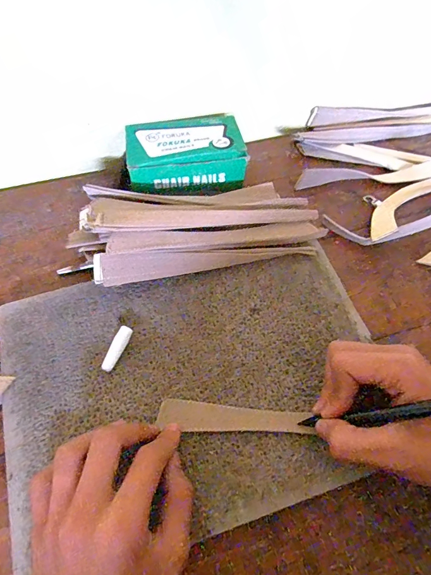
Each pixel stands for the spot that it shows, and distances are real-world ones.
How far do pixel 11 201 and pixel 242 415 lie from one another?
0.332m

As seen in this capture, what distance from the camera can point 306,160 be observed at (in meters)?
0.439

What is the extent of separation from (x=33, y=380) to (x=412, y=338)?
0.323 m

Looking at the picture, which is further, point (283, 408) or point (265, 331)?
point (265, 331)

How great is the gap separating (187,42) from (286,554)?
91.0cm

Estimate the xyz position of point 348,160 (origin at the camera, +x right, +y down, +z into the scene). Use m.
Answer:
(0.158, -0.151, 0.439)

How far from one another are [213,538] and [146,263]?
20.2cm

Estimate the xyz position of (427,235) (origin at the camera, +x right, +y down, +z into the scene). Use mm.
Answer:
(220, -54, 384)

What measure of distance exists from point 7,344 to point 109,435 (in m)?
0.132

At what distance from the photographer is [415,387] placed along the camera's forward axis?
22.2 centimetres

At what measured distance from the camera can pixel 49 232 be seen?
37.8 centimetres

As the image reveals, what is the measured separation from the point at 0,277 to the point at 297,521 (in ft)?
1.064

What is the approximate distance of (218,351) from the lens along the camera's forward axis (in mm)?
303

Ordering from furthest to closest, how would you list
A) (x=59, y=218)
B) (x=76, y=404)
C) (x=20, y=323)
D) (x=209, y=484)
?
(x=59, y=218), (x=20, y=323), (x=76, y=404), (x=209, y=484)

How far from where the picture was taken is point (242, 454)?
263 mm

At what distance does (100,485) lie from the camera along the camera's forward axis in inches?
8.22

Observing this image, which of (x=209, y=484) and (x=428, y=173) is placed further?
(x=428, y=173)

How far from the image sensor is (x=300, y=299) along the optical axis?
0.330 m

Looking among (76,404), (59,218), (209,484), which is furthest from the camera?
(59,218)

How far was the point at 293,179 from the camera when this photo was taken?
0.424 m

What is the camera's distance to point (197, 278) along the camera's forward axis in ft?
1.104

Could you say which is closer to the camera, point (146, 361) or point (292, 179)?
point (146, 361)

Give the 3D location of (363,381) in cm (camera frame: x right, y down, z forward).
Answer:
(9.2, 5.8, 23.0)
